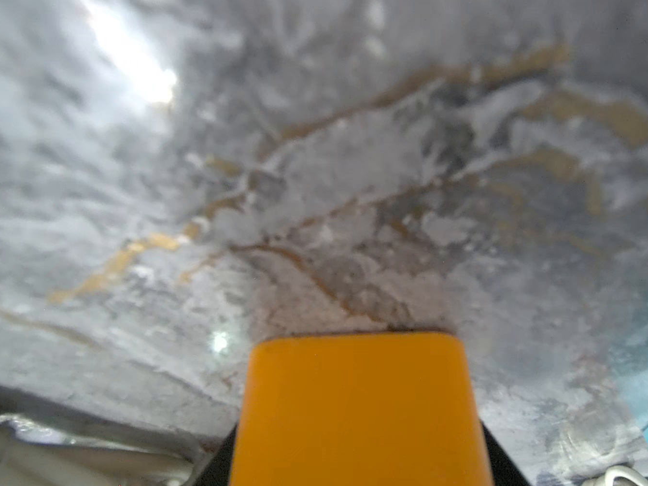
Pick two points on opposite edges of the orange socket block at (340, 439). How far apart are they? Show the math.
Actual size: about 4.8 cm
Edges: (236, 439), (484, 439)
Size in pixels = 484 - 236 = 248 px
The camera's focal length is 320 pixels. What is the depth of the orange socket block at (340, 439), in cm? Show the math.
Distance from the camera = focal length * actual size / size in pixels = 320 * 4.8 / 248 = 6.2 cm
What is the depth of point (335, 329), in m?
0.069
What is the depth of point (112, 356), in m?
0.071
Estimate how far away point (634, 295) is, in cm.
6.8
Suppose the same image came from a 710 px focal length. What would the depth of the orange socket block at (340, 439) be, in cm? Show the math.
Distance from the camera = focal length * actual size / size in pixels = 710 * 4.8 / 248 = 13.7 cm
